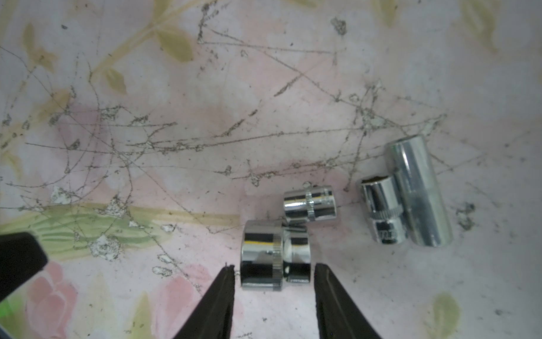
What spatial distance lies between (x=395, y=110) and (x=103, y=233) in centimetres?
20.7

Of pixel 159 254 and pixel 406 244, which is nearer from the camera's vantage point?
pixel 406 244

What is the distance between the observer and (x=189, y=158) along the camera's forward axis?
128 millimetres

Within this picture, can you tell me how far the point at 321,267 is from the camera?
3.66 inches

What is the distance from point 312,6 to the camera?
0.104 m

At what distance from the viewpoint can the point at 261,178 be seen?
12.0 centimetres

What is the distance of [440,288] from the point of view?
0.106 metres

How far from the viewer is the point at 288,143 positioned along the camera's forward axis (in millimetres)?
114

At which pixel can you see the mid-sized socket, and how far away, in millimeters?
(384, 210), 93 millimeters

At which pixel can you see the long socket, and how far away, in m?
(418,189), 0.091 m

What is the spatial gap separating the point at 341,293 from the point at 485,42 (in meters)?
0.125

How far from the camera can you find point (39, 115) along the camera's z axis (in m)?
0.150

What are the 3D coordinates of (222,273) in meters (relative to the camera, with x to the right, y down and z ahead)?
(-0.022, 0.043, 0.089)

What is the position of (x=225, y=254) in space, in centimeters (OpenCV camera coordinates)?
(-2.9, 5.1, 13.0)

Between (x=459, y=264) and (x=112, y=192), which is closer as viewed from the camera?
(x=459, y=264)

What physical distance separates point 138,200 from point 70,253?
7.8 cm

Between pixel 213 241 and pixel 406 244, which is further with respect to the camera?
pixel 213 241

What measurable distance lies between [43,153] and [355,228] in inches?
9.03

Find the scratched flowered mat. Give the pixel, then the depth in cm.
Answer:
(176, 137), 12.9 cm

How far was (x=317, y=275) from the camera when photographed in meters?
0.093
